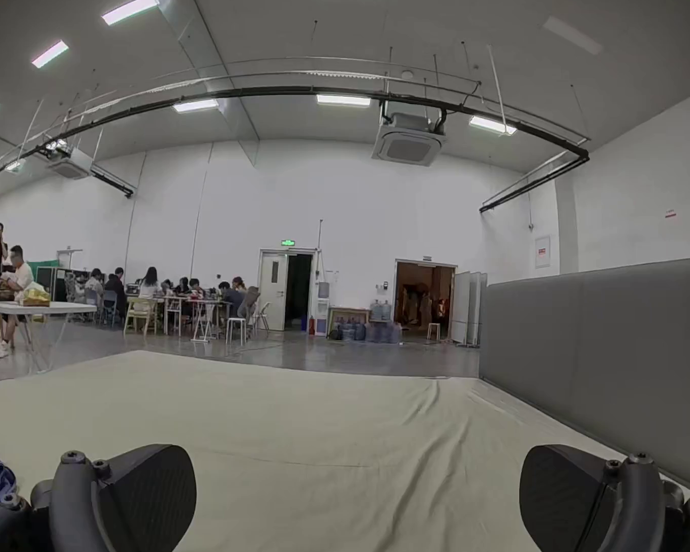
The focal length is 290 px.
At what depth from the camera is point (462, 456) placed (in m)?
0.560

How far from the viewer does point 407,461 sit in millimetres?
552

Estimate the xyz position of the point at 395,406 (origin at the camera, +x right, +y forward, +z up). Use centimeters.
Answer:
(17.8, 93.4, -45.5)

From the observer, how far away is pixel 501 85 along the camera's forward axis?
4.350 m

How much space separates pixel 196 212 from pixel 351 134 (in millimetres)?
4709

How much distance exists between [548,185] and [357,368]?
735.2 cm

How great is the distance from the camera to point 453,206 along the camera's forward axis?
24.877 feet

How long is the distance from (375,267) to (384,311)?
1164 mm

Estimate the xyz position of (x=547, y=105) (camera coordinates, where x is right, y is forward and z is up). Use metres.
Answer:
(4.125, 4.413, 3.726)

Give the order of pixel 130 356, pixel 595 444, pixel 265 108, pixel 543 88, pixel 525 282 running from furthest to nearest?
1. pixel 265 108
2. pixel 543 88
3. pixel 130 356
4. pixel 525 282
5. pixel 595 444

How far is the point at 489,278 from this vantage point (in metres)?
7.404

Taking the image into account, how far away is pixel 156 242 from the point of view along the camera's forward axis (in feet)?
23.516

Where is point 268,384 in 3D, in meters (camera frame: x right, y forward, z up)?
(-0.318, 1.106, -0.441)

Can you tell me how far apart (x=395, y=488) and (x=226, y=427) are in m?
0.475

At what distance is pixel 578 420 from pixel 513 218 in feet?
27.806

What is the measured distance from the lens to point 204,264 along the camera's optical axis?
7.173 meters

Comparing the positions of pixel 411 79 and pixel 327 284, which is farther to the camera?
pixel 327 284

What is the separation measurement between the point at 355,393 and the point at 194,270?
24.060ft

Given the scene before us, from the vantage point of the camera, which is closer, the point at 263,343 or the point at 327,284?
the point at 263,343

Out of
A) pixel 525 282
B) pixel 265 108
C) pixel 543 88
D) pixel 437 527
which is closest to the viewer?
pixel 437 527

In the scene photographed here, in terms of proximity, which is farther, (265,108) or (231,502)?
(265,108)

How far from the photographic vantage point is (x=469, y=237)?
7515mm

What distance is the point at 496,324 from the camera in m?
1.248
